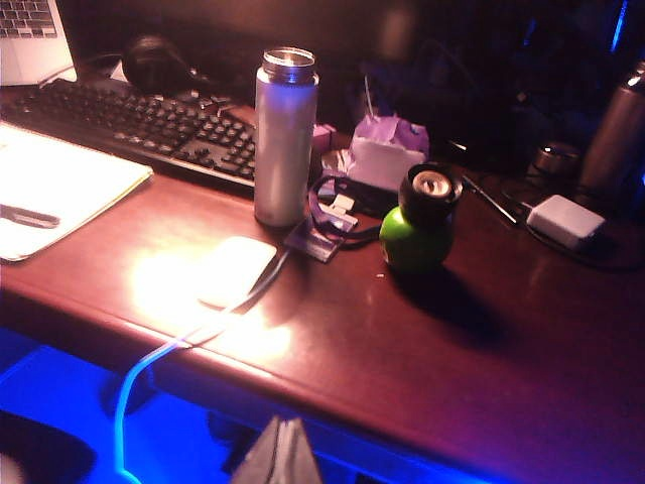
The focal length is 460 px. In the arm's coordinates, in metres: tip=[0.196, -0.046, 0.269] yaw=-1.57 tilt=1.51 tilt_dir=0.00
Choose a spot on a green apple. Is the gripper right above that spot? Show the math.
Green apple: at (415, 239)
Going straight down, the gripper lands: below the image
Offset right in the image ≈ 0.109 m
Offset up in the image ≈ 0.356 m
Image right, in the arm's axes = (cos(yaw), sin(yaw)) = (cos(-1.57), sin(-1.57)) = (0.001, -1.000)
Image up, in the arm's axes = (-sin(yaw), cos(yaw)) = (1.000, 0.001)
Move = offset right × image right + offset up × image up = 0.109 × (0.001, -1.000) + 0.356 × (1.000, 0.001) = (0.356, -0.109) m
Target = tip + move = (0.196, -0.046) + (0.356, -0.109) = (0.552, -0.155) m
Length of the move = √(0.356² + (-0.109)²) = 0.372 m
Lined up (within 0.02 m)? 0.372 ≥ 0.02, so no
